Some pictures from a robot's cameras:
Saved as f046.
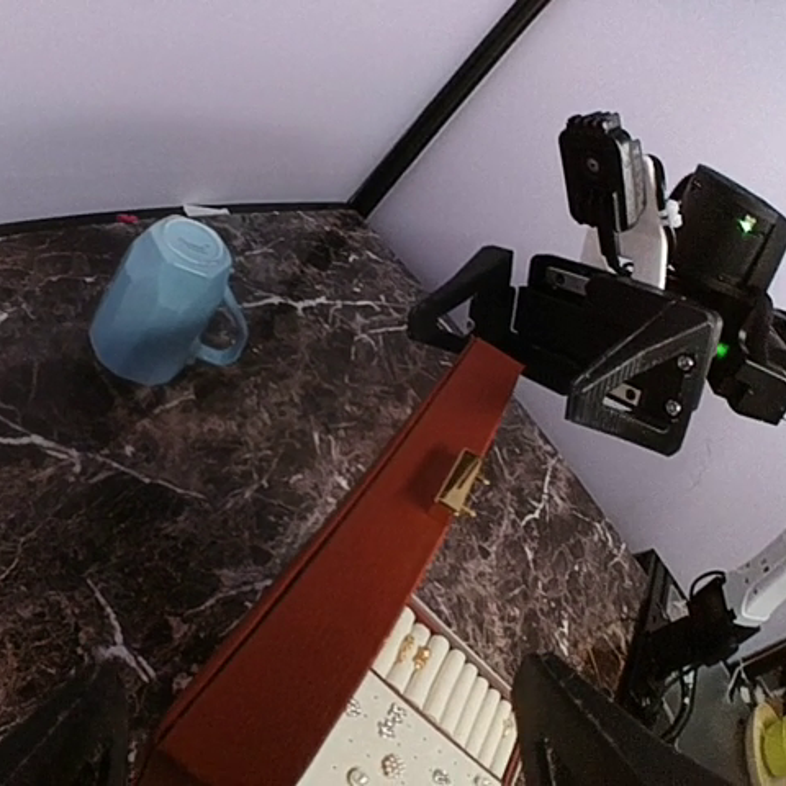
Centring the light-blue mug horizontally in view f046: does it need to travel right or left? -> right
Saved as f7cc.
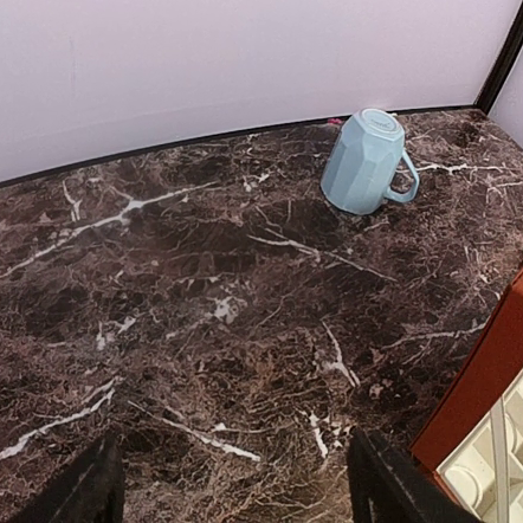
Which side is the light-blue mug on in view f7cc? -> right
